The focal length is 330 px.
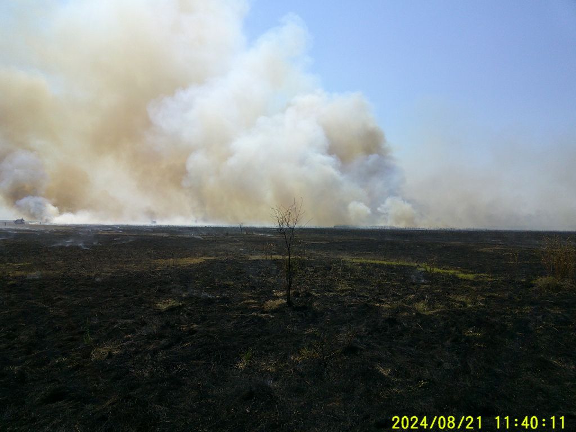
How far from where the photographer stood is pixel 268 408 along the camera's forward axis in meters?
6.27

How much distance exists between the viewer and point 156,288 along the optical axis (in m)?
15.6

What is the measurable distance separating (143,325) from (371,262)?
18.5m

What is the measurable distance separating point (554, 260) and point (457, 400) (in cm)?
1587

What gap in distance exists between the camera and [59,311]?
39.5 ft

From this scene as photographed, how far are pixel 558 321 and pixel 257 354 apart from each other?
10.3 meters

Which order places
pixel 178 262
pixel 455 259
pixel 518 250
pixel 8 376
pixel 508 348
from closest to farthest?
pixel 8 376, pixel 508 348, pixel 178 262, pixel 455 259, pixel 518 250

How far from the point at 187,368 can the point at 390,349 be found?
5426mm

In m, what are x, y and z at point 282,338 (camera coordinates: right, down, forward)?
(-0.16, 3.70, 9.89)

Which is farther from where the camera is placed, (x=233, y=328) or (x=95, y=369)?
(x=233, y=328)

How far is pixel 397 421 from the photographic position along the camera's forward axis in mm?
5902

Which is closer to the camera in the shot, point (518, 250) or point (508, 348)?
point (508, 348)

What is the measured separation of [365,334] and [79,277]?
53.3 ft

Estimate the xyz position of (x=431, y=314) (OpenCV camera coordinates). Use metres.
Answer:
(5.28, 3.63, 12.01)

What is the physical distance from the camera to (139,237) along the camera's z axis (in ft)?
168

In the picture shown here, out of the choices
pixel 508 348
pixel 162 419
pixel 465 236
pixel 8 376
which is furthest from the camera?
pixel 465 236

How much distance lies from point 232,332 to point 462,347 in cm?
678

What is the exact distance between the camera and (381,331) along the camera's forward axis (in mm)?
10531

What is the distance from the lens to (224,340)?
380 inches

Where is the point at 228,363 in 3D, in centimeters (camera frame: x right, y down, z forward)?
(-151, 371, 824)

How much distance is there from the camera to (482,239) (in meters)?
61.1

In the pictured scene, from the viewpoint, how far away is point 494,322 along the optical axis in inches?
436
